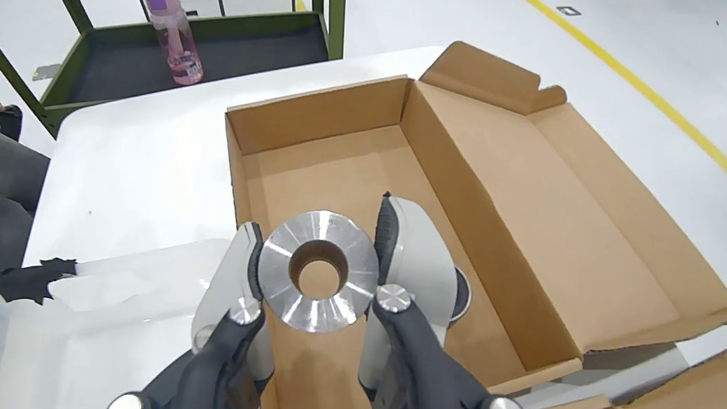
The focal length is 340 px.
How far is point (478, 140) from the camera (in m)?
0.34
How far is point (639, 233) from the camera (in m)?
0.35
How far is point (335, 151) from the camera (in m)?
0.40
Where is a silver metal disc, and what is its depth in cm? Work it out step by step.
Pixel: (328, 237)
Edges: (318, 210), (318, 332)
Size in the image = 332 - 210 = 122 px
Actual size ≈ 4.0 cm
Depth = focal length × actual size / size in the image = 340 × 4.0 / 122 = 11.1 cm
